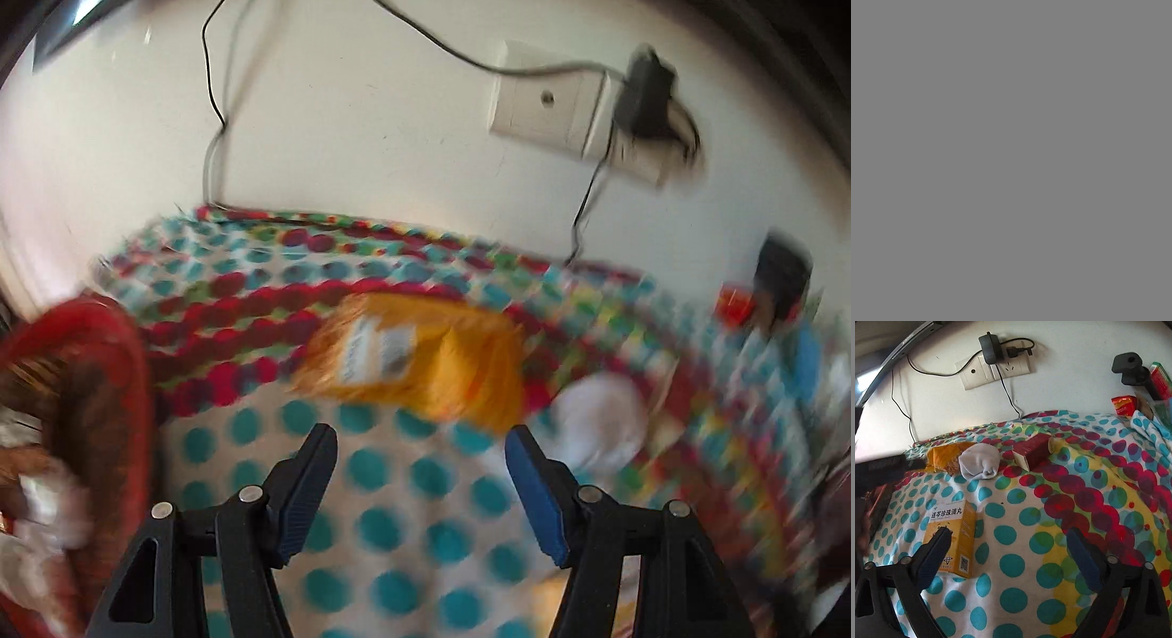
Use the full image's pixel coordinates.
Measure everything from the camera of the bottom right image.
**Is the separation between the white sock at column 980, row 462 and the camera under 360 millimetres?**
Yes

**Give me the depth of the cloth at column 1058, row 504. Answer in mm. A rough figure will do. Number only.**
162

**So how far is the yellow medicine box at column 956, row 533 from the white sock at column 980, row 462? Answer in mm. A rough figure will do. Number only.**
107

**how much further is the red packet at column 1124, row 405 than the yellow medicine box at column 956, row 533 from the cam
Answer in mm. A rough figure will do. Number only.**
125

